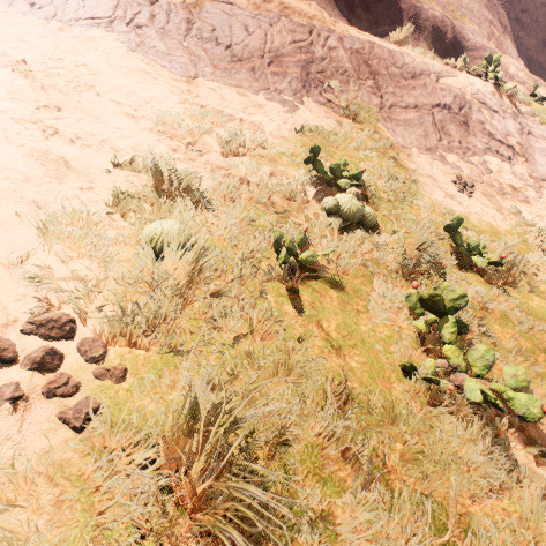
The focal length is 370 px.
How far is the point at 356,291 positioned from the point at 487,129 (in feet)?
18.2

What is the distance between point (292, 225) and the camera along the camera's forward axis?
316 cm

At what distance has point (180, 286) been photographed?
2129 millimetres

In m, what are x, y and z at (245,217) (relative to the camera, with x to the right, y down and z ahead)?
(-0.21, -0.46, 3.02)

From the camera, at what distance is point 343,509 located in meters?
1.52

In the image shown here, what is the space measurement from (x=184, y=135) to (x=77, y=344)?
3.05m

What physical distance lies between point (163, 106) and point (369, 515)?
468 centimetres

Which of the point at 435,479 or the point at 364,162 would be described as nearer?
the point at 435,479

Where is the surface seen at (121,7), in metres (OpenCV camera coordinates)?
(-2.30, -4.08, 5.61)

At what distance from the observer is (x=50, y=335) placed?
5.81ft

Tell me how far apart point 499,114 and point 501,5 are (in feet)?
25.4

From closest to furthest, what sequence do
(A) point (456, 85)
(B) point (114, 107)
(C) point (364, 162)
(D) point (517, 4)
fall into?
(B) point (114, 107), (C) point (364, 162), (A) point (456, 85), (D) point (517, 4)

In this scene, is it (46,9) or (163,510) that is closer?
(163,510)

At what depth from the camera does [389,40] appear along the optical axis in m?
7.81

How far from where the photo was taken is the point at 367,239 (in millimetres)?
3529

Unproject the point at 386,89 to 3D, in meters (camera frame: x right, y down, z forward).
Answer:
(1.98, -3.20, 6.07)

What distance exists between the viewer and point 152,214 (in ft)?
9.30

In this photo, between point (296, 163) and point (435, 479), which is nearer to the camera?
point (435, 479)

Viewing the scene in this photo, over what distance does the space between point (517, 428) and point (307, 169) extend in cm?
329

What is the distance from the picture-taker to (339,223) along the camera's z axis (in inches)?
139

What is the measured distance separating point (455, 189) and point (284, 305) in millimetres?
4142

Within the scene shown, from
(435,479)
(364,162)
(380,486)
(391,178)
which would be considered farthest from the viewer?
(364,162)

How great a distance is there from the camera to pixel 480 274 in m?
3.76
